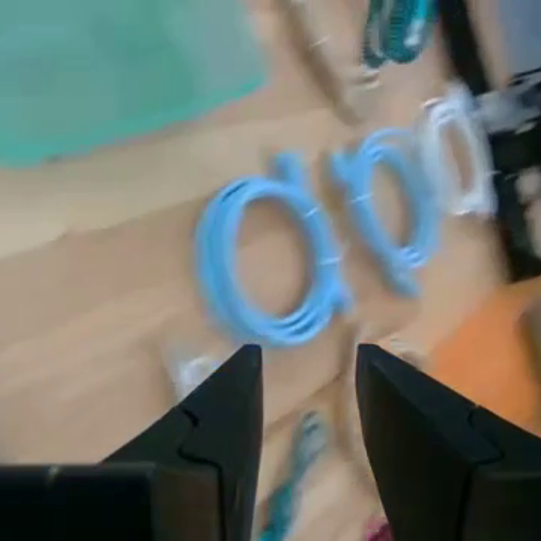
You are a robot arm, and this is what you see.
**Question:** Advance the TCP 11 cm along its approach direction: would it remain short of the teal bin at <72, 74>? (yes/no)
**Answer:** yes

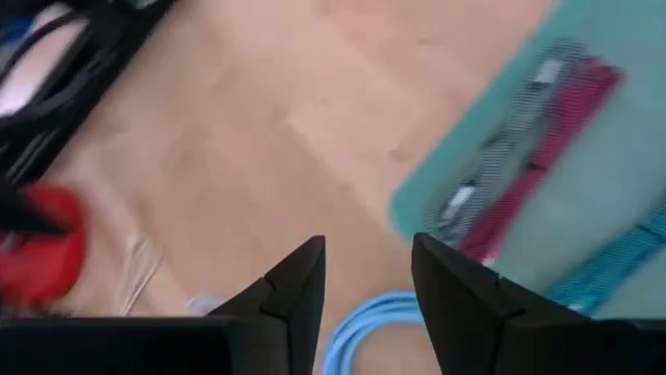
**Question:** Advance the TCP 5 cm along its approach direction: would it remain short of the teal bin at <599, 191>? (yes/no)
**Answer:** yes

